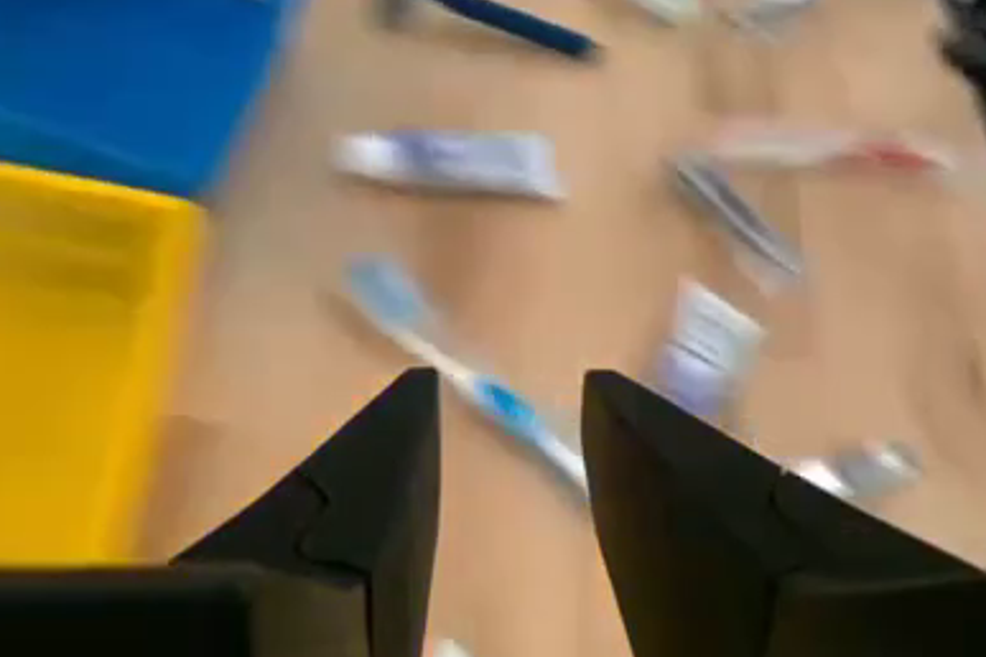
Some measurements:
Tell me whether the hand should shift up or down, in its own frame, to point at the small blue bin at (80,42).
up

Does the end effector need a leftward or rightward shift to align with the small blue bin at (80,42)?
left

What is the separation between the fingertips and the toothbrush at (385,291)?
~20.0 cm

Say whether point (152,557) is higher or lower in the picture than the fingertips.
lower

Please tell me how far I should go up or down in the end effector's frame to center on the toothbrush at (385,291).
down by 5.7 cm

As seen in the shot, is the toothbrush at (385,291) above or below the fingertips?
above

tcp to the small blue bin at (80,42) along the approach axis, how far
~25.3 cm

